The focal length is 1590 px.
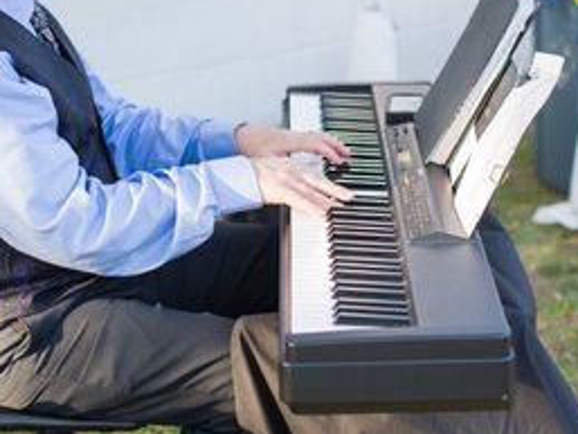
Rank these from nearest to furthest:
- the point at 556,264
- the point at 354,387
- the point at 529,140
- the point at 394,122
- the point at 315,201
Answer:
the point at 354,387 < the point at 315,201 < the point at 394,122 < the point at 556,264 < the point at 529,140

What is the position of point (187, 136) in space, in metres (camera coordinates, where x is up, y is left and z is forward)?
(0.15, 0.19, 2.96)

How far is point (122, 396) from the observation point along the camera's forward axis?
246 centimetres

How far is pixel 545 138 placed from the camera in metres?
4.92

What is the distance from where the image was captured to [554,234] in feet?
15.1

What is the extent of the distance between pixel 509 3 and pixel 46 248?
832 mm

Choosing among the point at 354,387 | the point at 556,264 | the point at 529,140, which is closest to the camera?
the point at 354,387

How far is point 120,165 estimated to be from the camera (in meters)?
2.95

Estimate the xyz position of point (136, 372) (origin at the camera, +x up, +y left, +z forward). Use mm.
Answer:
(-239, 235, 2459)

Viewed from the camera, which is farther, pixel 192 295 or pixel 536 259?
pixel 536 259

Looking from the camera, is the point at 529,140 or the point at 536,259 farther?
the point at 529,140

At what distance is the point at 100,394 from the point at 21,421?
0.41 ft

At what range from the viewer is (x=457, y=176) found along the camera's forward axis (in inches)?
101

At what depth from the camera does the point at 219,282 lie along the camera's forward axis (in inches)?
113

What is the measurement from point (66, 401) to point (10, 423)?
91 mm

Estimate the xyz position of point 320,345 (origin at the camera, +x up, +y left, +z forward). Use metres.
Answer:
(-0.17, -0.04, 2.10)

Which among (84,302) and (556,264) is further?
(556,264)

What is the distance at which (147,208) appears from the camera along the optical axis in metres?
2.45

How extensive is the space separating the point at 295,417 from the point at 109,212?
1.37 feet

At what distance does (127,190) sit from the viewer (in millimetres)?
2451

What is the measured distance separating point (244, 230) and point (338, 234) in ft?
1.72

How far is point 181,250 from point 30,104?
1.09ft

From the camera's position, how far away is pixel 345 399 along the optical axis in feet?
6.91
